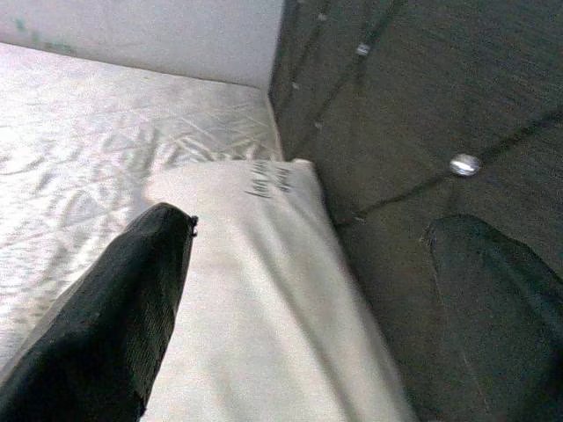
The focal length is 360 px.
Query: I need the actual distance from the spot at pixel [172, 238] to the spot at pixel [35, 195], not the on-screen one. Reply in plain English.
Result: A string stretched from the spot at pixel [172, 238] to the spot at pixel [35, 195] would measure 68.6 centimetres.
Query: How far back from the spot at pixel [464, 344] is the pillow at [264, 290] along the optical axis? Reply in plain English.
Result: Subtracting the depth of the spot at pixel [464, 344] from that of the pillow at [264, 290] gives 26.1 centimetres.
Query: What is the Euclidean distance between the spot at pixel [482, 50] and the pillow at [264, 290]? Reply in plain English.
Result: The vector from the spot at pixel [482, 50] to the pillow at [264, 290] has a length of 27.8 centimetres.
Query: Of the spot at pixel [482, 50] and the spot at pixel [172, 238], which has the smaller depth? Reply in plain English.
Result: Depth-wise, of the spot at pixel [482, 50] and the spot at pixel [172, 238], the nearer is the spot at pixel [172, 238].
